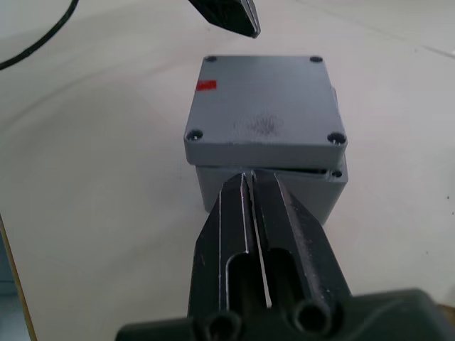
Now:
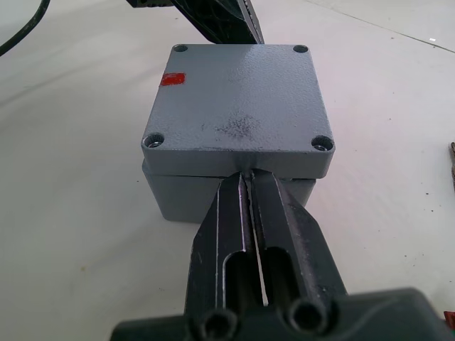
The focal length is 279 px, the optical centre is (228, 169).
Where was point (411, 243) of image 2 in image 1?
[417, 239]
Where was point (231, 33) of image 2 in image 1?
moved
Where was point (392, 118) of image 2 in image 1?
[404, 126]
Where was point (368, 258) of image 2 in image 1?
[376, 250]
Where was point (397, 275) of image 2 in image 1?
[402, 266]
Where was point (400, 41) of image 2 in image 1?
[416, 52]
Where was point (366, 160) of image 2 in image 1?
[378, 163]
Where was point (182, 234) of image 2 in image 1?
hidden
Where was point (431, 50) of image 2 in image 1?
[447, 61]
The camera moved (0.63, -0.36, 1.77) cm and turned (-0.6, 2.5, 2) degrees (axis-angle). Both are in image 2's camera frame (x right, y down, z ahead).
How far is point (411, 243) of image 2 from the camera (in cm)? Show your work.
In image 1: (417, 239)
Lens distortion: small
With the camera's turn undone = (417, 239) rotated by (0.6, -2.5, -2) degrees = (401, 228)
Disparity in y = 228 − 243 = -15 px
Pixels from centre = 228 − 169 = 59 px
Depth = (focal length × move down − pixels from centre × move ahead) / disparity = (279 × (-0.36) − 59 × 1.77) / (-15) = (-100.44 − 104.43) / (-15) = -204.87 / (-15) = 13.7 cm
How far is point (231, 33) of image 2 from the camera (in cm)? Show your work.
In image 1: it moved, so can't triangulate
Depth by eye ≈ 13.9 cm
